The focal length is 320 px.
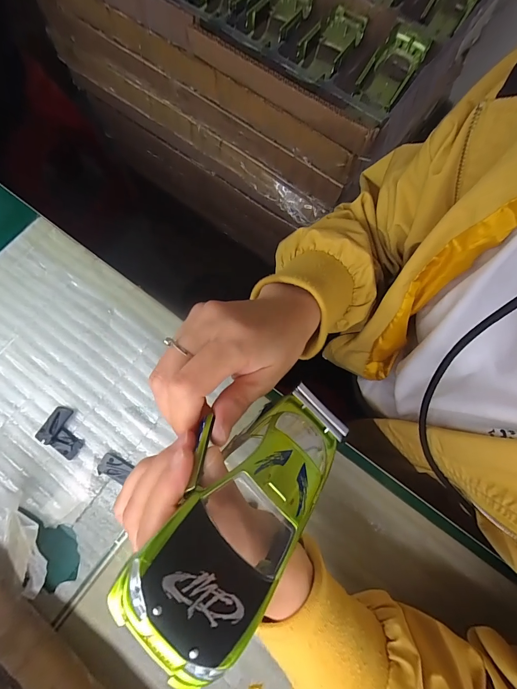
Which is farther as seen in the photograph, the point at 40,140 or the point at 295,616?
the point at 40,140

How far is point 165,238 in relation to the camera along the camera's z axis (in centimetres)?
121.1

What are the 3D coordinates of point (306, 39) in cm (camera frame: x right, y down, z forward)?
(6.0, -38.0, 40.3)

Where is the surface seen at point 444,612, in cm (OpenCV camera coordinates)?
(15.3, 22.0, 26.6)

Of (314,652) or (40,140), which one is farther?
(40,140)

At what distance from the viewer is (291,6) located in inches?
17.32

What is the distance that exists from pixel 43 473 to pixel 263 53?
50.3 cm

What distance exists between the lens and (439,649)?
0.210 m

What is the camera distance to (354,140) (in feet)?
1.279

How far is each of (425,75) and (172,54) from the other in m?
0.342

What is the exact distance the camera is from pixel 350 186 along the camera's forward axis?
0.466 metres

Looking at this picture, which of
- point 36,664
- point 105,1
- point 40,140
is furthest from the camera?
point 40,140

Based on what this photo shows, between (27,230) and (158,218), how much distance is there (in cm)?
92.2

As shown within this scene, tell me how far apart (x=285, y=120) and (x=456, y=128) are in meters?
0.282

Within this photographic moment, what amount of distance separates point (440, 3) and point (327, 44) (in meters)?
0.165

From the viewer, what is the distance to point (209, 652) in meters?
0.112

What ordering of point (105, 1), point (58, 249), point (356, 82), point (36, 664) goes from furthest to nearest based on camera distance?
1. point (105, 1)
2. point (356, 82)
3. point (58, 249)
4. point (36, 664)

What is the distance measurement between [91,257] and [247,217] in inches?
16.28

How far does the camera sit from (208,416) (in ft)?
0.527

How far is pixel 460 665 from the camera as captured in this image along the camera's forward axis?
20.4 cm

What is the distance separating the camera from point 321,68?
16.77 inches

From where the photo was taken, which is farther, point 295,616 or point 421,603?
point 421,603

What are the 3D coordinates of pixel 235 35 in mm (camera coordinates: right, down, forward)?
(-28, -372, 389)
